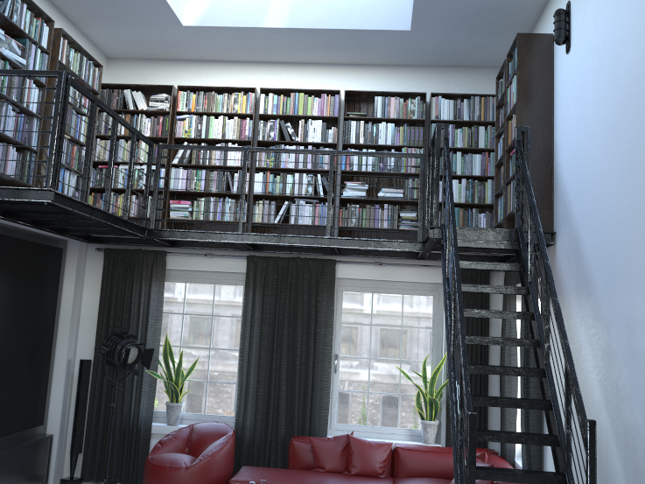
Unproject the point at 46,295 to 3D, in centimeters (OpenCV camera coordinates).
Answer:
(-273, 53, 770)

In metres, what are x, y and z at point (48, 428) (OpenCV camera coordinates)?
(-2.77, 1.88, 7.95)

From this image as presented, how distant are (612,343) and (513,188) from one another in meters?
2.15

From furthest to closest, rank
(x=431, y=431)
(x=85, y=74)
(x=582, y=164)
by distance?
(x=431, y=431), (x=85, y=74), (x=582, y=164)

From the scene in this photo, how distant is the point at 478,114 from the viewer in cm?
795

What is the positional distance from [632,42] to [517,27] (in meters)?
3.03

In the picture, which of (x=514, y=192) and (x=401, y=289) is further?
(x=401, y=289)

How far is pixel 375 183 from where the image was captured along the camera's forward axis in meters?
8.22

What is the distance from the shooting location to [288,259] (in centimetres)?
811

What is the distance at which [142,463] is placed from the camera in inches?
314

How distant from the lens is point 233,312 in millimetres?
8334

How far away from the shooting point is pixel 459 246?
589cm

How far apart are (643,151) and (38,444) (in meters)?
6.17

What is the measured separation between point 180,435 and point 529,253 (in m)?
4.05

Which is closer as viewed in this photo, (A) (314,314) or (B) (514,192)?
(B) (514,192)

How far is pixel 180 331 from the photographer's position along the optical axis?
8358 mm

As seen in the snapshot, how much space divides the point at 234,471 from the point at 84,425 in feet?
5.24

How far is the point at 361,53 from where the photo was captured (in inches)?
316

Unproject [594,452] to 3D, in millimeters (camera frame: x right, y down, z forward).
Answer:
(1289, 990, 3791)

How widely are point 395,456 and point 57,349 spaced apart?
11.7 feet

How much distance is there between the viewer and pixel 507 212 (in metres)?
6.62

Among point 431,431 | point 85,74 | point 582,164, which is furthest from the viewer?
point 431,431

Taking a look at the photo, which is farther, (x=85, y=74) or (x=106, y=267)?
(x=106, y=267)
